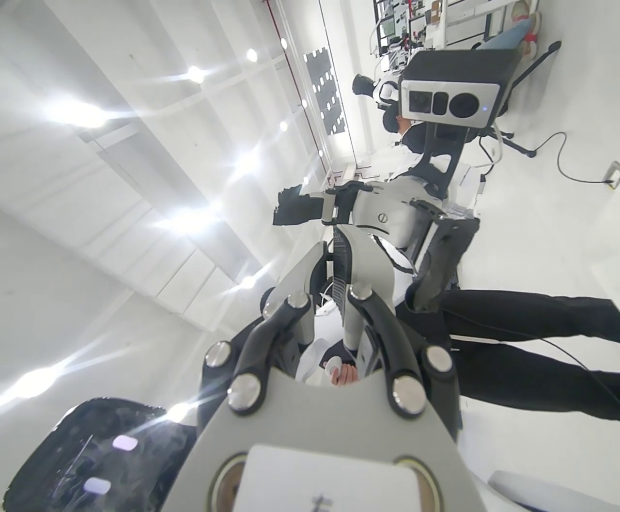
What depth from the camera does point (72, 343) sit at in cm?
324.8

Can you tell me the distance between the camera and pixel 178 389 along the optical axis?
165.06 inches

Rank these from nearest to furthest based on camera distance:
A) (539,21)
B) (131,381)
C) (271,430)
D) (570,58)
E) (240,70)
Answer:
(271,430)
(570,58)
(539,21)
(131,381)
(240,70)

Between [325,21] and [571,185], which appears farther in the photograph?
[325,21]

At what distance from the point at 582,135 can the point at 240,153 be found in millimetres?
5309

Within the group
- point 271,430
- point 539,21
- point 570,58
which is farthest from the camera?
point 539,21

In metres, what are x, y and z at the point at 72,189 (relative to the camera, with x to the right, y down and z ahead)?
(-4.035, -0.792, 3.403)

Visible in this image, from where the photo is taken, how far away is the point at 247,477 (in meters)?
0.044

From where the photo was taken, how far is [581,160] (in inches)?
50.76

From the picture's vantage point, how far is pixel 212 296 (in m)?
4.698

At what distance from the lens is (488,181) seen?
2.747 meters

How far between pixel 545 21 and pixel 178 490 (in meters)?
2.677

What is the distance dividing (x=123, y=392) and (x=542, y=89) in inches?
255.22

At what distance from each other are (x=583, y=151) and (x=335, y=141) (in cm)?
671.9

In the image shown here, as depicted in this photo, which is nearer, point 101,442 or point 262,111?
point 101,442

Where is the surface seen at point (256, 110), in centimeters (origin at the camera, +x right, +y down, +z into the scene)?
(-175.1, -316.3, 526.9)

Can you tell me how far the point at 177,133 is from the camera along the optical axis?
402.5cm

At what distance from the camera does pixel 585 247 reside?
1.306 metres

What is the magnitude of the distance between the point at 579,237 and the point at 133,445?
2.182 metres

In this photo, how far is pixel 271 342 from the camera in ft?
0.239

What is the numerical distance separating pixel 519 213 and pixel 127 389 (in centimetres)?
607.9

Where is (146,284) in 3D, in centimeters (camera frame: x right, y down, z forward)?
(-346.1, 85.0, 409.3)
